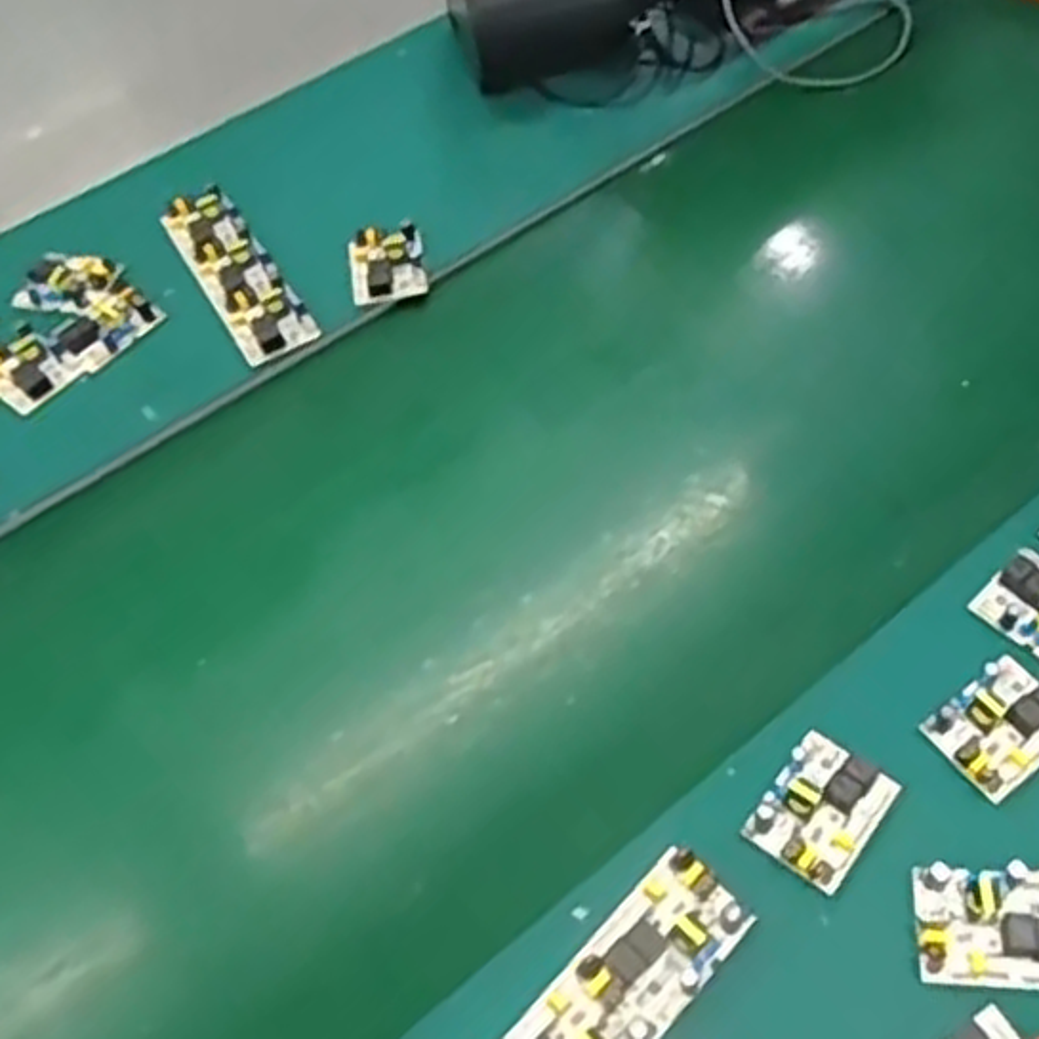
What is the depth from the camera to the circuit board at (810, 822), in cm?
72.6
